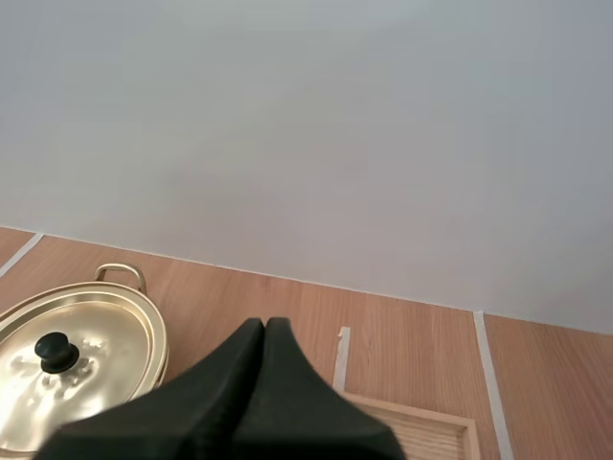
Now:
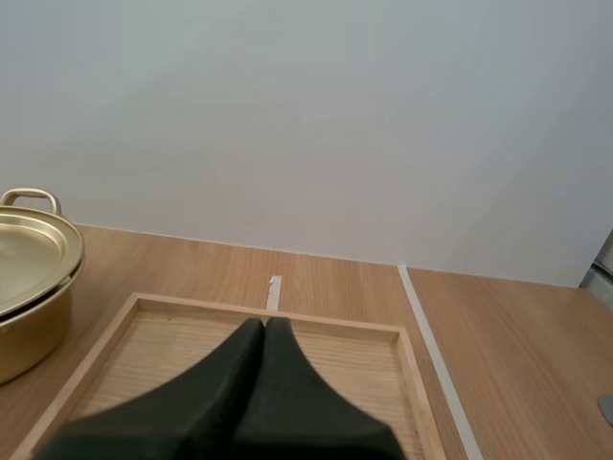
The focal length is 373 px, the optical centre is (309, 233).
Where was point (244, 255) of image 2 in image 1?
[314, 296]
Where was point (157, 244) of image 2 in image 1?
[232, 281]
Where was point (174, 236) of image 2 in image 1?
[248, 269]
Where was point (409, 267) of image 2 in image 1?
[486, 314]
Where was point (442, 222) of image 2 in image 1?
[531, 279]
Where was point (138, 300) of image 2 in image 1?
hidden
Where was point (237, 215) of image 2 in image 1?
[307, 257]
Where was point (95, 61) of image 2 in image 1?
[163, 124]
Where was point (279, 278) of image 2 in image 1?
[348, 330]
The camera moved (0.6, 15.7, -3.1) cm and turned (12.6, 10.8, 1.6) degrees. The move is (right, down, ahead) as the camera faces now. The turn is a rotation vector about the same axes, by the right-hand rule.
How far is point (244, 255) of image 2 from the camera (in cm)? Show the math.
Same point in image 1: (314, 296)
Lens distortion: small
With the camera's turn undone = (314, 296) rotated by (-12.6, -10.8, -1.6) degrees = (244, 388)
Disparity in y = 388 − 255 = 133 px
Pixels from centre = 388 − 233 = 155 px
Depth = (focal length × move down − pixels from centre × move ahead) ÷ disparity = (373 × 15.7 − 155 × (-3.1)) ÷ 133 = (5856.1 − (-480.5)) ÷ 133 = 6336.6 ÷ 133 = 47.6 cm
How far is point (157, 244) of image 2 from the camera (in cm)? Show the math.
Same point in image 1: (232, 281)
Lens distortion: small
With the camera's turn undone = (232, 281) rotated by (-12.6, -10.8, -1.6) degrees = (150, 378)
Disparity in y = 378 − 244 = 134 px
Pixels from centre = 378 − 233 = 145 px
Depth = (focal length × move down − pixels from centre × move ahead) ÷ disparity = (373 × 15.7 − 145 × (-3.1)) ÷ 134 = (5856.1 − (-449.5)) ÷ 134 = 6305.6 ÷ 134 = 47.1 cm
